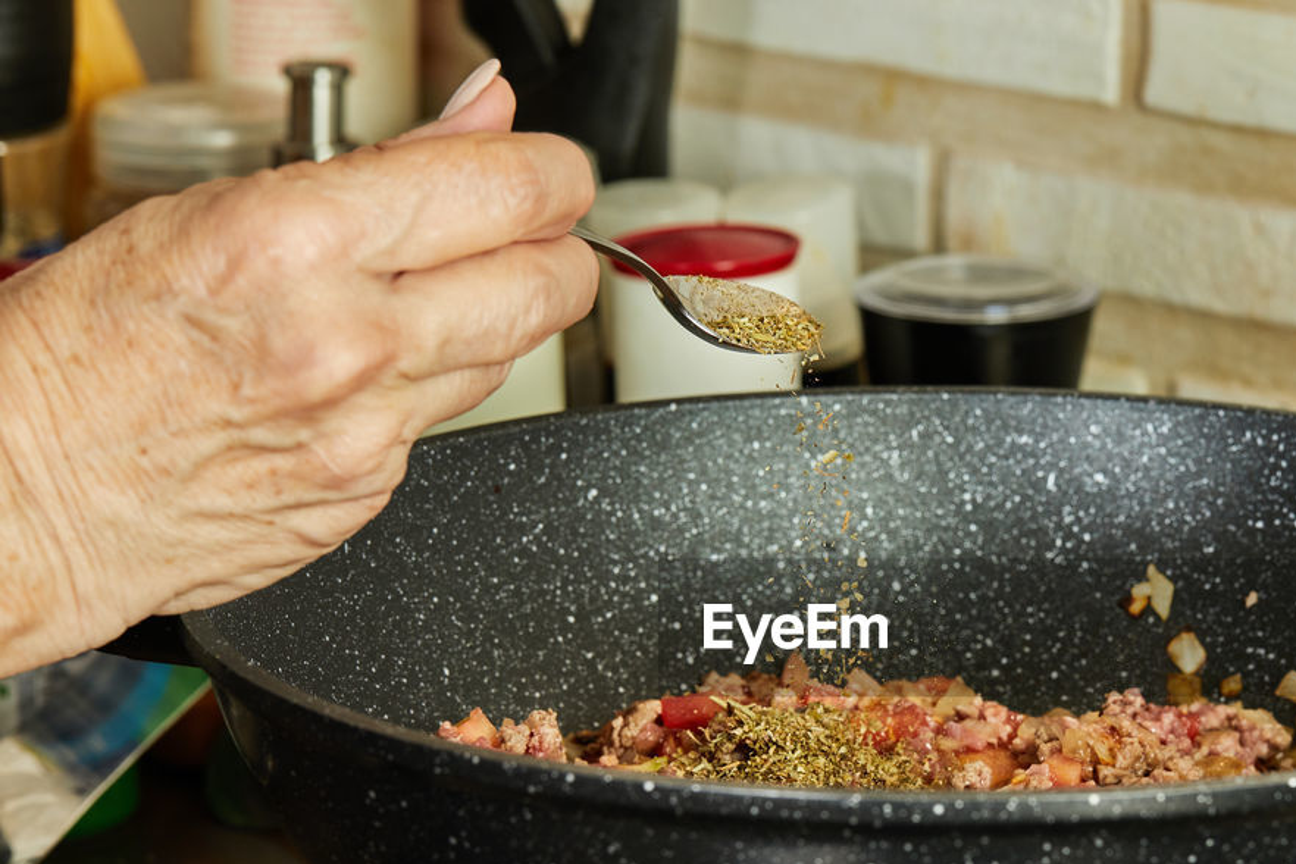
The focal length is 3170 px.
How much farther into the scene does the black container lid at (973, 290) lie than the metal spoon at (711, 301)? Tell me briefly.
Just about 145 millimetres.
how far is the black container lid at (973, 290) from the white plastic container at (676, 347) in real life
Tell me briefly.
About 74 millimetres, straight-line.
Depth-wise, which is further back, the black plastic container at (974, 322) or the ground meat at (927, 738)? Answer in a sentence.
The black plastic container is further.
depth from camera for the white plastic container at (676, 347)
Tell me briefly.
Close to 778 millimetres.
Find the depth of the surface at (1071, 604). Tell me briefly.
695 millimetres from the camera.
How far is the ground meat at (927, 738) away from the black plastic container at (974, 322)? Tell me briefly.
Estimated: 144 millimetres.
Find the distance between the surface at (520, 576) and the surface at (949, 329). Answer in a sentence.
I'd say 147 millimetres.
